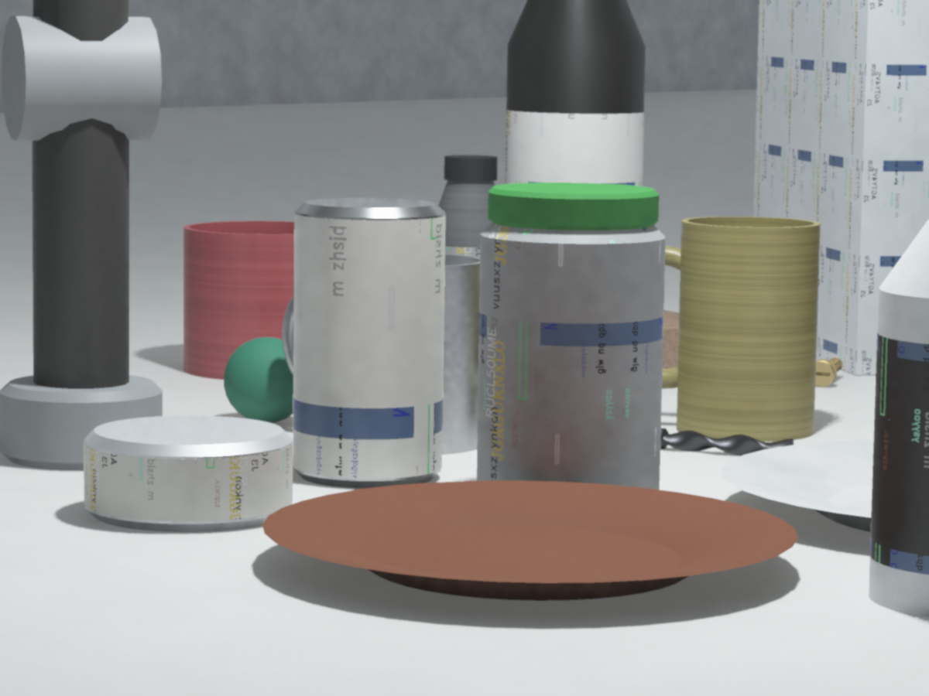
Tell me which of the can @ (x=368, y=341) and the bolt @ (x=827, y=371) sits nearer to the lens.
can
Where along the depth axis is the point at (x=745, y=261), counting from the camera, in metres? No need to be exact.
1.3
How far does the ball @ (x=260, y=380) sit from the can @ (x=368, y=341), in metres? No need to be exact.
0.2
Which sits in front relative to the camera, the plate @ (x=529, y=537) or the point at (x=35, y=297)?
plate @ (x=529, y=537)
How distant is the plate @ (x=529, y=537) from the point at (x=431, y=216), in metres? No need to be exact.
0.2
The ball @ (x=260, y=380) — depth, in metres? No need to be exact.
1.4
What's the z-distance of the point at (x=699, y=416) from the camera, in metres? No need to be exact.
1.4
